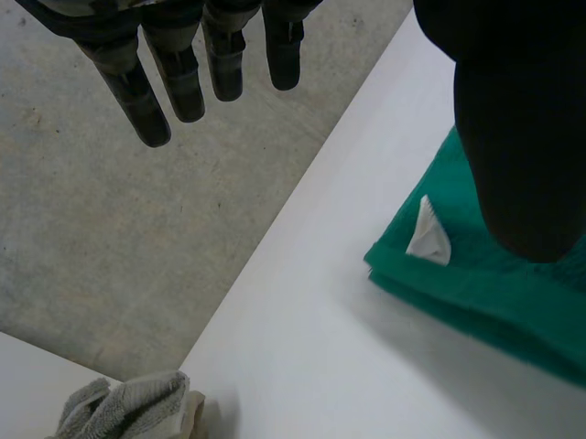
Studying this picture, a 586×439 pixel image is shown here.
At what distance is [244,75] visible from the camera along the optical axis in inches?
24.51

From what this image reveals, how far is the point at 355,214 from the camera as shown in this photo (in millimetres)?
378

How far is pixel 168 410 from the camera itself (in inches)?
11.36

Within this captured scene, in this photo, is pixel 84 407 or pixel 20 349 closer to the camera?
pixel 84 407

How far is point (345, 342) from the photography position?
0.896 feet

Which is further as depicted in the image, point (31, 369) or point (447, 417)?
point (31, 369)

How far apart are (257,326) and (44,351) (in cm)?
40.6

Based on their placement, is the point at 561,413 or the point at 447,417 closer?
the point at 561,413

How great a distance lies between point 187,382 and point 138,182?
399 millimetres

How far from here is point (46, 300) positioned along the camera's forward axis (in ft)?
1.94

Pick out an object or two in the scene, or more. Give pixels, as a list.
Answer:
- small white tag (429, 233)

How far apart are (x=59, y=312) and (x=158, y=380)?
40.5 centimetres

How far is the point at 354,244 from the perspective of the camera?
344 mm

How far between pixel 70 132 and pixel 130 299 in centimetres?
29.3

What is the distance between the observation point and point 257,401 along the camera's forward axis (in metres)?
0.34

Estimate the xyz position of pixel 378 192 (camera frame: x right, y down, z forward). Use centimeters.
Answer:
(8.5, -3.0, 36.3)

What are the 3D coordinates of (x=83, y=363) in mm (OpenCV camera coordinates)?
(-366, 246, 621)

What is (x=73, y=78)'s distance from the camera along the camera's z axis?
0.56 metres
